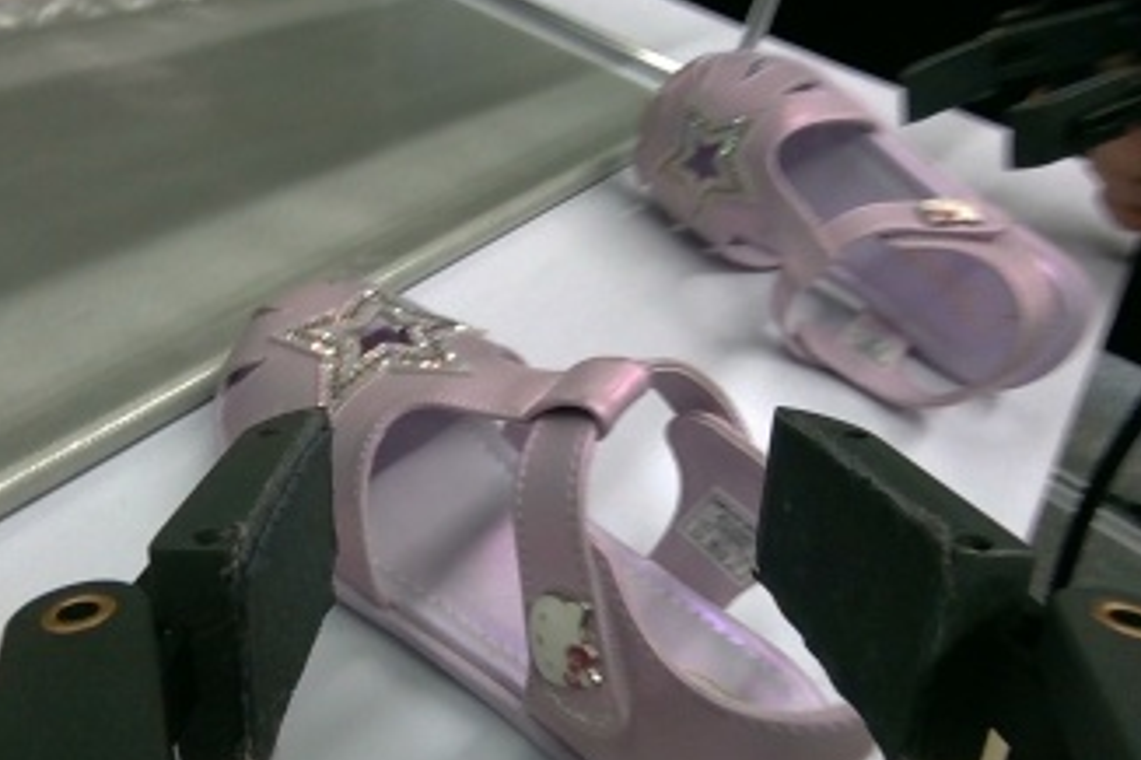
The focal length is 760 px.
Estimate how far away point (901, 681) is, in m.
0.07
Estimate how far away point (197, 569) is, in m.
0.07
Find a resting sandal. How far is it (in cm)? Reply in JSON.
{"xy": [579, 628], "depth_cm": 12.7}
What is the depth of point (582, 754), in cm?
14.0
